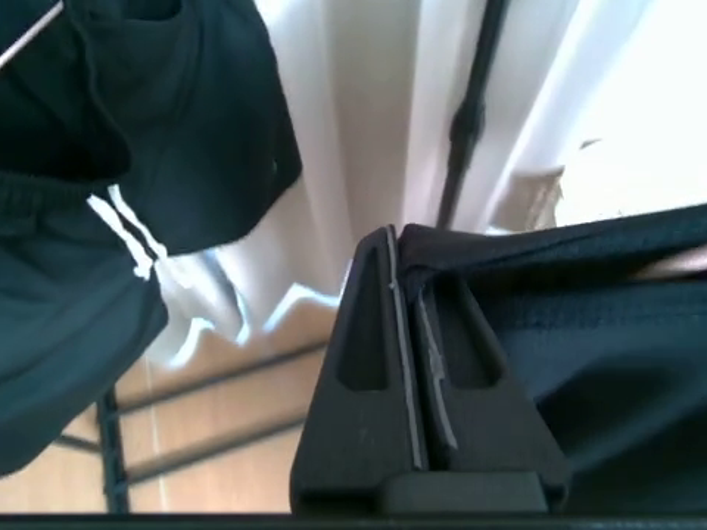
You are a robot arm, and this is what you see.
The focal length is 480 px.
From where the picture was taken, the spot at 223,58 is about 50.3 cm away.
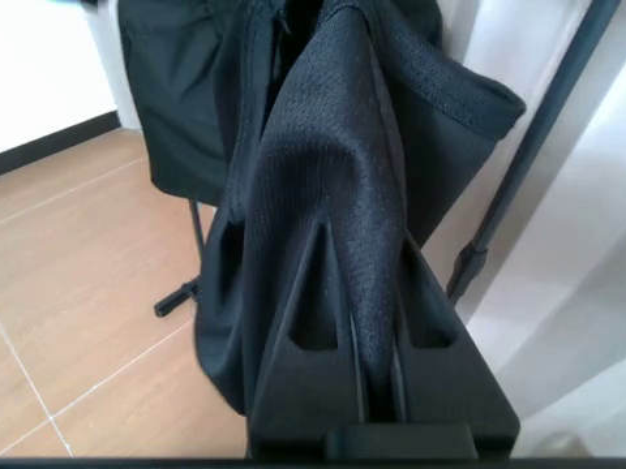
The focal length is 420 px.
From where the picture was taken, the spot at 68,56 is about 159.3 cm away.
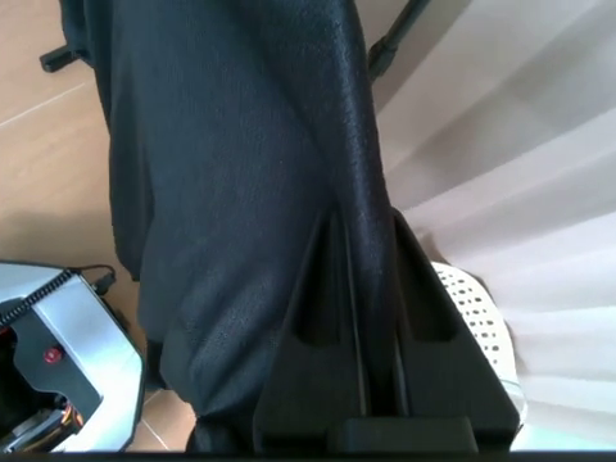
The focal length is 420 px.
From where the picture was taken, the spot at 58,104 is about 118.7 cm away.
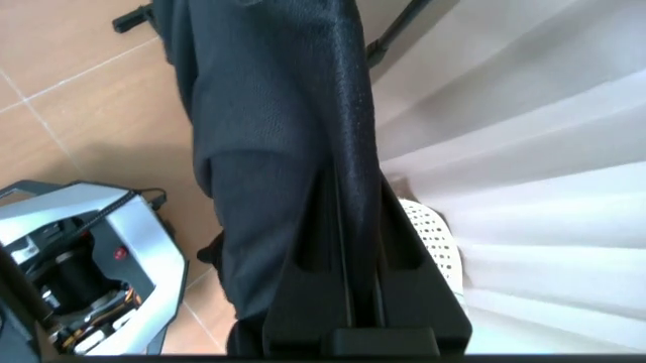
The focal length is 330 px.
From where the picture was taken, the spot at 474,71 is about 69.5 cm away.
